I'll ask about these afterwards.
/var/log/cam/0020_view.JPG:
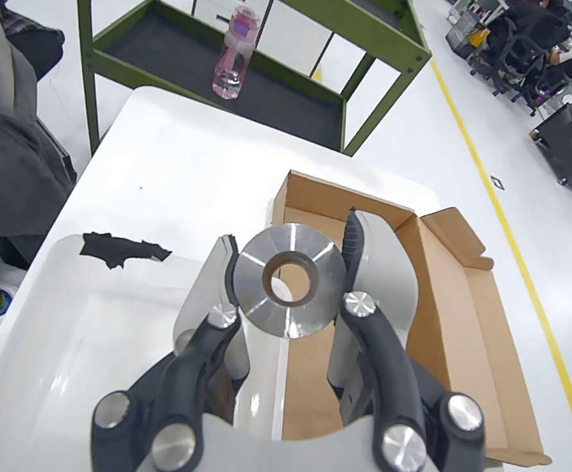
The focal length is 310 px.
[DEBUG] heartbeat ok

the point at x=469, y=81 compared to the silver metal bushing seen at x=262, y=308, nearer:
silver metal bushing seen at x=262, y=308
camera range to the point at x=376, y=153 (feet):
5.8
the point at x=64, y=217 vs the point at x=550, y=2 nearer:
point at x=64, y=217
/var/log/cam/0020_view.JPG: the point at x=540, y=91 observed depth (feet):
11.5
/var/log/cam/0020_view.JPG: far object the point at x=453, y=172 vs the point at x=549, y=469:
point at x=453, y=172
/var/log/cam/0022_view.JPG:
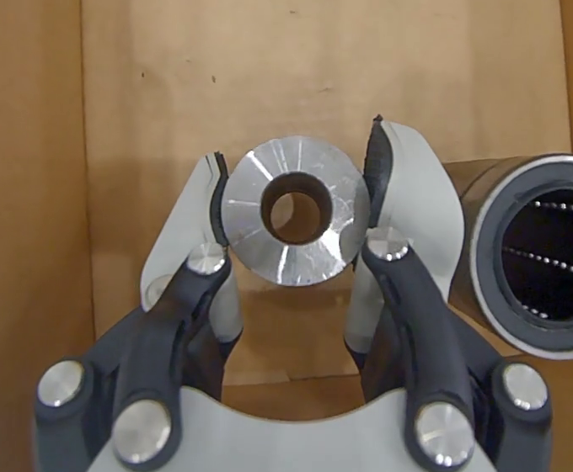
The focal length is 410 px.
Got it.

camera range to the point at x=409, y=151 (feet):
0.3
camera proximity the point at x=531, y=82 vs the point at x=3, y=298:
point at x=3, y=298
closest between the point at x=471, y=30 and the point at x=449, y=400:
point at x=449, y=400
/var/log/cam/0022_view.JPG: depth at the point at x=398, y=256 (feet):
0.3
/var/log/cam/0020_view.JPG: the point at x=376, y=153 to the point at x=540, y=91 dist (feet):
11.4
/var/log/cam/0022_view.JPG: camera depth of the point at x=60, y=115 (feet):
0.4
